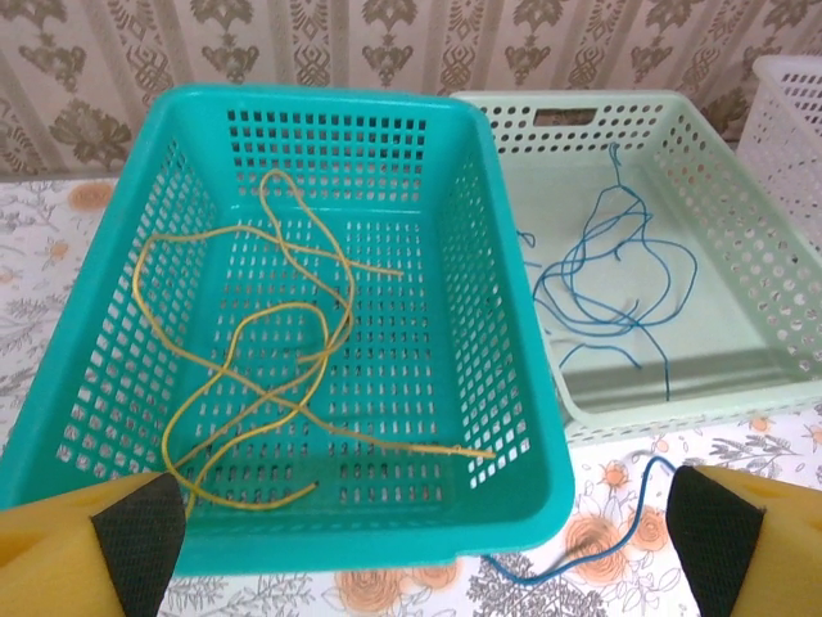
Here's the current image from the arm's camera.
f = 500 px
How far from the tips of my gripper is the teal basket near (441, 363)? In m, please. Round it. Answer in JSON.
Answer: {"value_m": 0.30}
